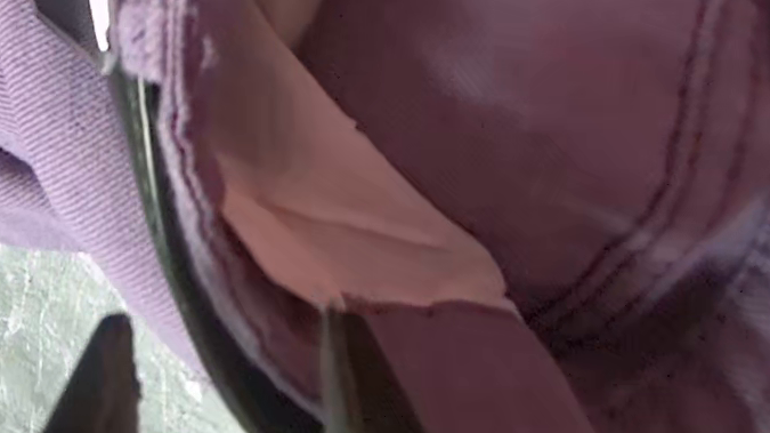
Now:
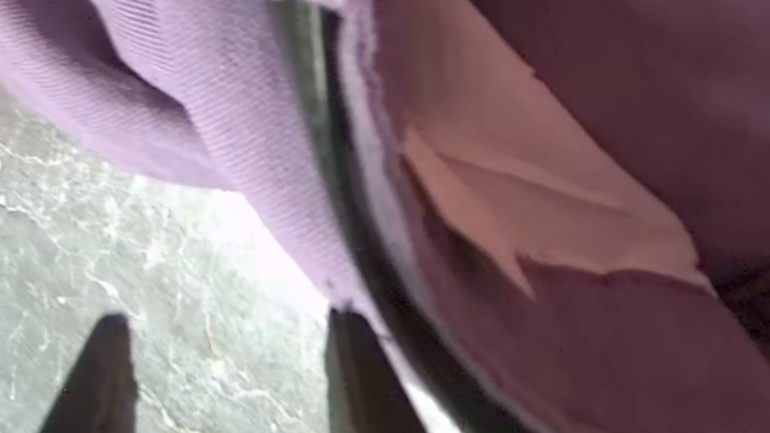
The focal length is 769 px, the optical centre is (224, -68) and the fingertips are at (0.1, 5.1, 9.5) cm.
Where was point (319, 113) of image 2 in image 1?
[148, 178]
